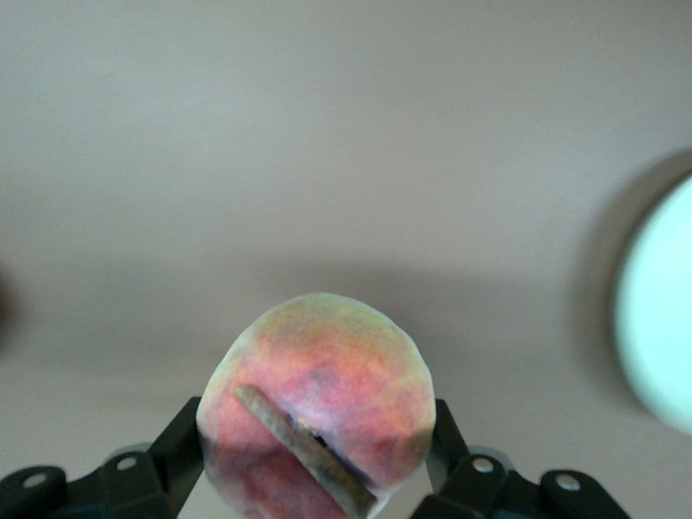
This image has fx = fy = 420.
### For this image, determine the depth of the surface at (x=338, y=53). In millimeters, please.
277 millimeters

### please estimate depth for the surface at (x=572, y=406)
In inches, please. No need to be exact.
13 inches

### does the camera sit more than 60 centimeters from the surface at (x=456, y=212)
No

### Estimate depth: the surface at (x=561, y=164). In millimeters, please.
305 millimeters

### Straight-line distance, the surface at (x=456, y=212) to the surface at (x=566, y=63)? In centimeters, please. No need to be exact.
13 centimeters

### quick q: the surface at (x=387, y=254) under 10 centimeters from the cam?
No

